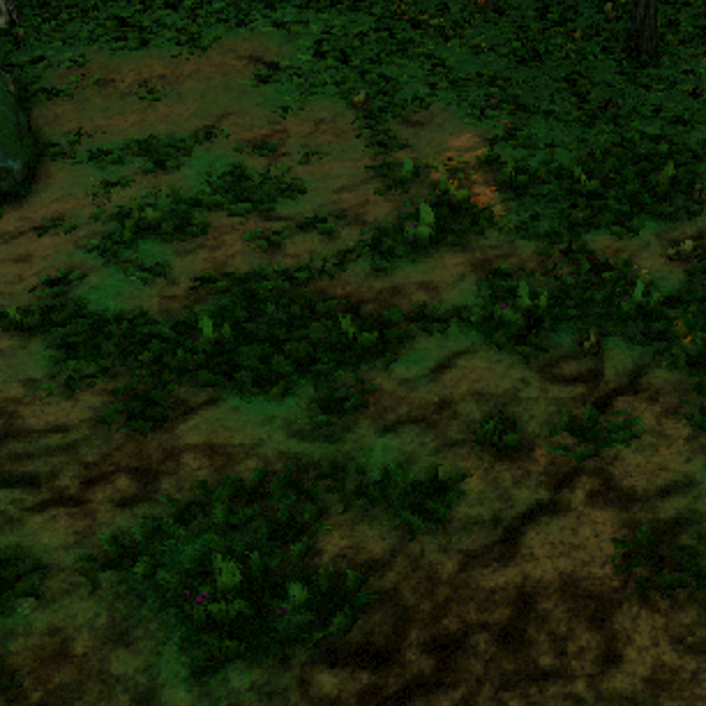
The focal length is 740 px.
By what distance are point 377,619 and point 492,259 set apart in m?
6.76

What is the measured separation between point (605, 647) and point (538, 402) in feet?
10.8

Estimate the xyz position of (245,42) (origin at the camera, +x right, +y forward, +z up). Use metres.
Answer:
(-2.15, 18.22, 6.77)

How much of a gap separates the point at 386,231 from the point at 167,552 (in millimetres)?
7026

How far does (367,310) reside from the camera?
10670 millimetres

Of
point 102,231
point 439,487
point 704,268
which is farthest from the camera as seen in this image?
point 102,231

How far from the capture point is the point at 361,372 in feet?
30.6

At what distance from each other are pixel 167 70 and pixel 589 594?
15.7m

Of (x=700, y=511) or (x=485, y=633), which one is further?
(x=700, y=511)

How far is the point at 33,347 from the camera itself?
1088 cm

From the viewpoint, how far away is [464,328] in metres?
9.73

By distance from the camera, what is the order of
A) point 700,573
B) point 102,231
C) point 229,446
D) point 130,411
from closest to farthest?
point 700,573
point 229,446
point 130,411
point 102,231

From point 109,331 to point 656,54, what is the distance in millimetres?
13116

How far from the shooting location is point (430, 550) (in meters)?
6.60

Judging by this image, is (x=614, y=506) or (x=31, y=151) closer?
(x=614, y=506)

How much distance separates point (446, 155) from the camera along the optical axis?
1459cm

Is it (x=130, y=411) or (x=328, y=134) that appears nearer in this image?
(x=130, y=411)

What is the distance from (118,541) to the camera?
727cm

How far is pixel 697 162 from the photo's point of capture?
13.2 metres

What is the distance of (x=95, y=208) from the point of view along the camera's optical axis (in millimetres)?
14506

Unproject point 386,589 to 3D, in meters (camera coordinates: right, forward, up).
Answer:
(0.31, 6.31, -2.08)

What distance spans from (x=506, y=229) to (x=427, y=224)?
1.30m

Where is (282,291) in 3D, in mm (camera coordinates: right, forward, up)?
(-929, 11502, 835)
